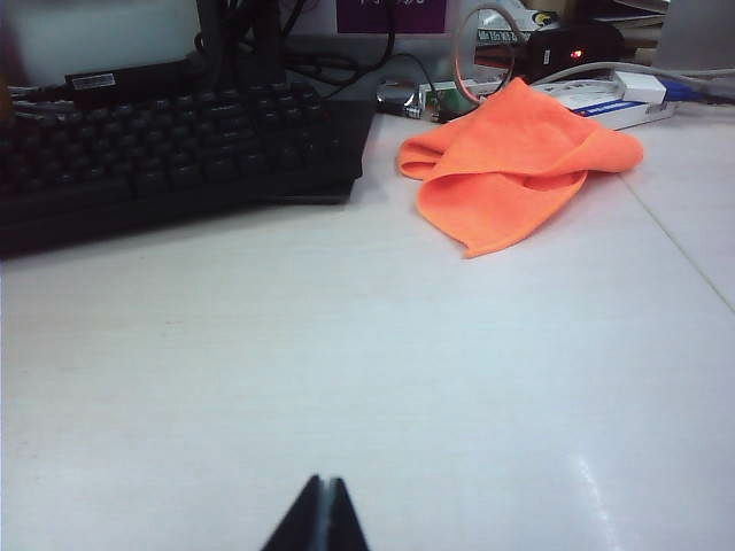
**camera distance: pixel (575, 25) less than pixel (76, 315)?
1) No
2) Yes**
1)

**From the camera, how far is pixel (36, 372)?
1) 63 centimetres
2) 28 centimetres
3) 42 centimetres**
2)

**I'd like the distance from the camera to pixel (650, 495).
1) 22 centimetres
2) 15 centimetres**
1)

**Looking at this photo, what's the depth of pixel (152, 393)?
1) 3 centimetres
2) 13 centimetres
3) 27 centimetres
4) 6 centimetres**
3)

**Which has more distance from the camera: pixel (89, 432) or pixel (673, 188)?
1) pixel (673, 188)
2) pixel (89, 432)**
1)

